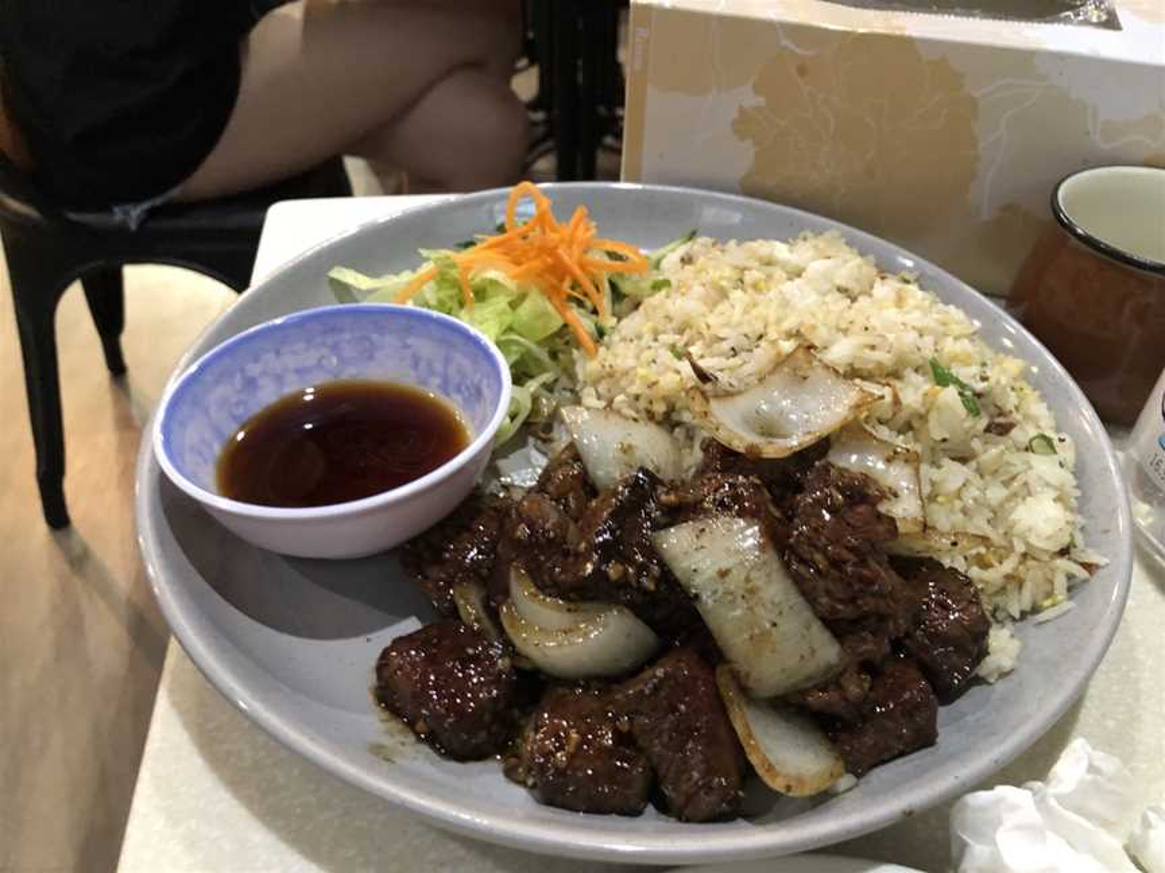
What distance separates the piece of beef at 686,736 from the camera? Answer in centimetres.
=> 35.5
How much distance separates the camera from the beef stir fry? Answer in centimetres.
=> 38.0
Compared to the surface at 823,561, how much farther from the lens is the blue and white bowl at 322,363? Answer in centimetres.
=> 8.4
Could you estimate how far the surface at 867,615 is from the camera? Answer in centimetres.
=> 36.3
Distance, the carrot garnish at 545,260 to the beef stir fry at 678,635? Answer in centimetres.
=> 15.6
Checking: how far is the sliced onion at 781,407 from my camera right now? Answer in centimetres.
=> 40.4
